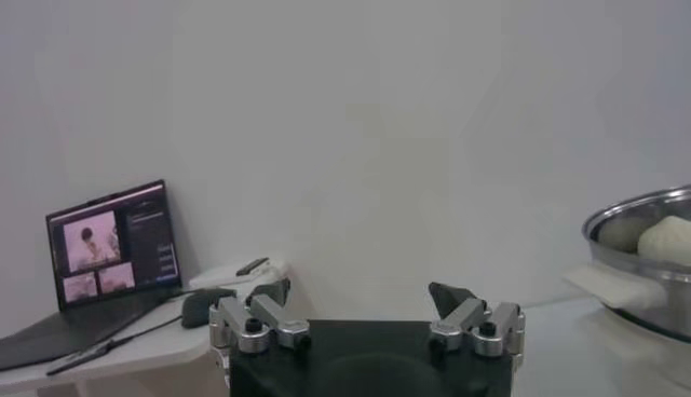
the laptop at (108, 243) distance to camera - 33.6 inches
the surface at (388, 213) depth from viewpoint - 29.2 inches
real distance the surface at (231, 142) to the laptop at (108, 243) - 15.8 inches
